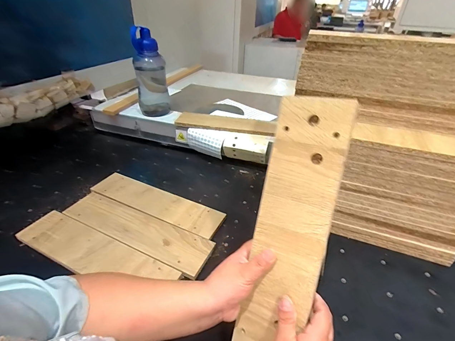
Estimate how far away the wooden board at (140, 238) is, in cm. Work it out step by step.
Endpoints: (81, 199), (205, 261)
Actual size: about 32.0 cm
Apparent size = sqrt((205 - 81)^2 + (261 - 199)^2) = 139 px
Focal length: about 250 px
Depth = focal length * actual size / apparent size = 250 * 32.0 / 139 = 57.6 cm
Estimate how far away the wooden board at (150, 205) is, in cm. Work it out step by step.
Endpoints: (103, 179), (218, 227)
Actual size: about 32.6 cm
Apparent size = sqrt((218 - 103)^2 + (227 - 179)^2) = 125 px
Depth = focal length * actual size / apparent size = 250 * 32.6 / 125 = 65.2 cm
